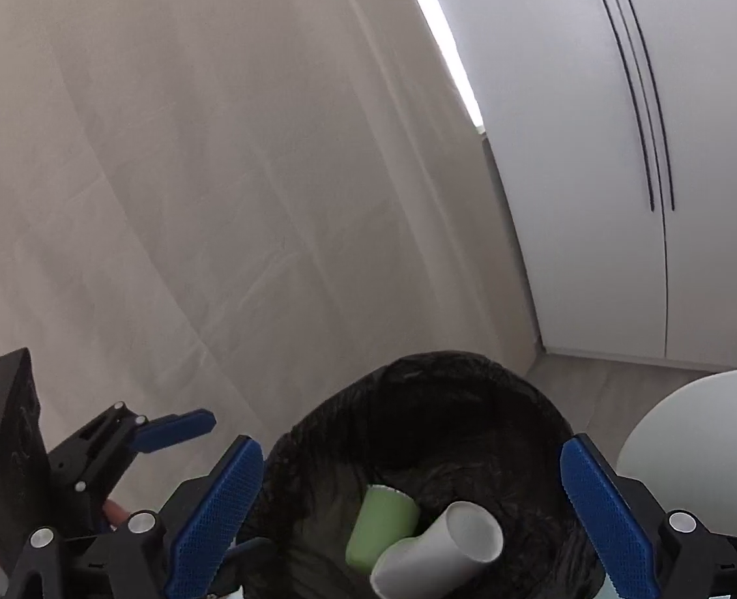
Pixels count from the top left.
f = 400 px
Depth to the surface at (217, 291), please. 60.0cm, roughly.
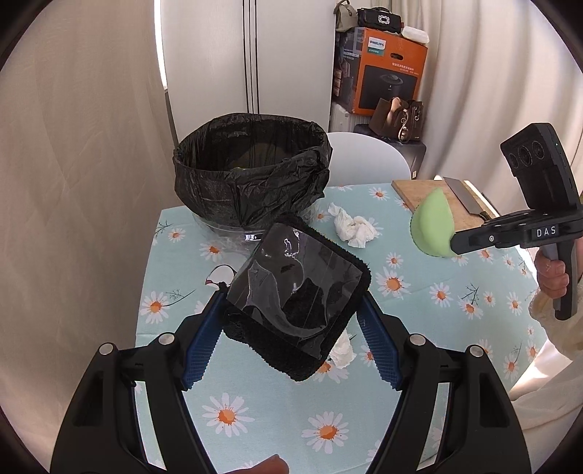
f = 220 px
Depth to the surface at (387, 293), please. 34.5cm, roughly.
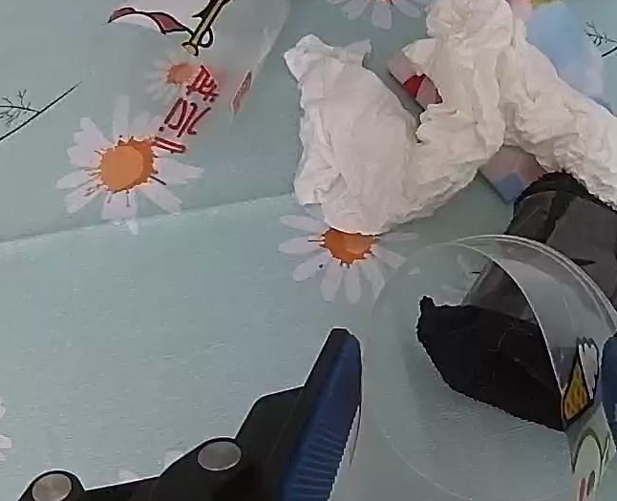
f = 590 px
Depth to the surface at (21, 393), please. 21.1cm, roughly.
